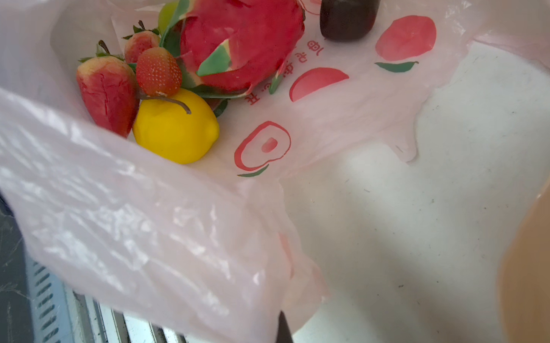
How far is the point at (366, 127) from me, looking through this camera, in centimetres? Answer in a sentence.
In this image, the depth of the point at (366, 127) is roughly 23.7 cm.
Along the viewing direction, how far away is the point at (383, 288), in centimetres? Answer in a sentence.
The point at (383, 288) lies at roughly 18.6 cm from the camera.
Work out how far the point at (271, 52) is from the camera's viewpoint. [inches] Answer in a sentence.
In camera coordinates, the point at (271, 52) has a depth of 9.3 in.
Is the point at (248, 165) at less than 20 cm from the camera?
no
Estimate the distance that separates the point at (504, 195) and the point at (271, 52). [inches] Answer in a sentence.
The distance from the point at (504, 195) to the point at (271, 52) is 8.4 in.
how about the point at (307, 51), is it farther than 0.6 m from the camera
no
